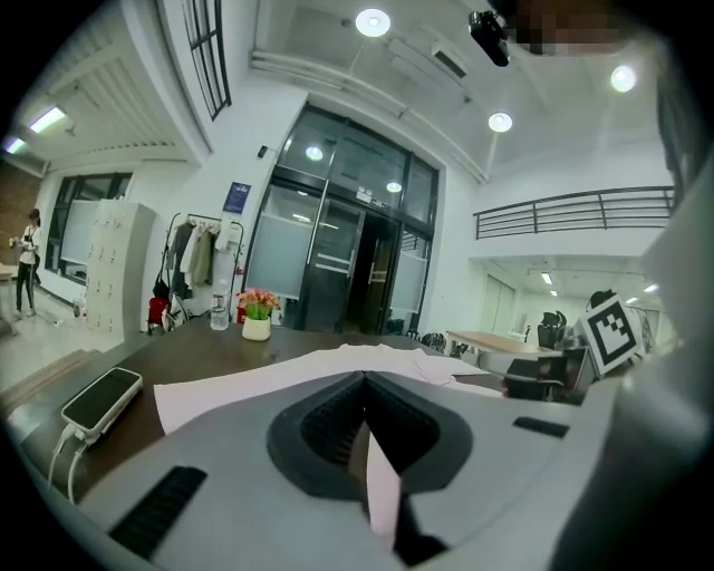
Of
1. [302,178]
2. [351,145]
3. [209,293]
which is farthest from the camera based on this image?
[351,145]

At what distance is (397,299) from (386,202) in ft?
6.680

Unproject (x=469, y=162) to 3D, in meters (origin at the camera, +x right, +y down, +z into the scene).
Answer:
(2.799, -3.215, 3.286)

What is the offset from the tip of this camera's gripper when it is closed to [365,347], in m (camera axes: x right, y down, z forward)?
(0.017, 0.216, 0.621)

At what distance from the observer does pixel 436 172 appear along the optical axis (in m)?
3.690

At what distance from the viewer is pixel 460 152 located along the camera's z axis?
10.124 ft

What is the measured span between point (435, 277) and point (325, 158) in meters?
3.239

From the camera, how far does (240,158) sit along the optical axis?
1.810 meters

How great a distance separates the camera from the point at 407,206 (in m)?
3.454

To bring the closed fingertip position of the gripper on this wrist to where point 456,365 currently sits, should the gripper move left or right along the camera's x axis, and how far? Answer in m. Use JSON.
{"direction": "right", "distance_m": 0.430}

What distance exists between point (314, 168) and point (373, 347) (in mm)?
3164

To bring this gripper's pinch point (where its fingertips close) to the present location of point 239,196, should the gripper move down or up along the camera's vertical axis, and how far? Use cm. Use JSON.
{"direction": "up", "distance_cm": 131.9}

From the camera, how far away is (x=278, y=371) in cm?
39.8

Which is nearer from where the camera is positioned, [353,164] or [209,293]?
[209,293]

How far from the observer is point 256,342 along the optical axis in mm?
540

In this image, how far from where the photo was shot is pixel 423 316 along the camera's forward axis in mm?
3561

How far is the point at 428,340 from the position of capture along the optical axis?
3.106 metres

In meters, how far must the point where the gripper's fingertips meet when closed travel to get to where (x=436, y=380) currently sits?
0.510

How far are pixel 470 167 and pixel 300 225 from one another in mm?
4544

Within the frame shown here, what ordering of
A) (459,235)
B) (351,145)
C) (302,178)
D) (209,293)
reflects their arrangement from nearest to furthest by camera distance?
(209,293)
(302,178)
(351,145)
(459,235)

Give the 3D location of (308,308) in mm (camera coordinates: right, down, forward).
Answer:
(-852, 349, 2732)

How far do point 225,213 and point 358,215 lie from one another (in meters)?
2.138

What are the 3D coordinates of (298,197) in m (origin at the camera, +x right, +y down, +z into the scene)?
(-1.027, -1.505, 2.550)

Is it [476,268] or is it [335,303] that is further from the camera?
[476,268]

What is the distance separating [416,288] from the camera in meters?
3.655

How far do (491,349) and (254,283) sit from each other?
10.095ft

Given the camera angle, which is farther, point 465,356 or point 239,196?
point 465,356
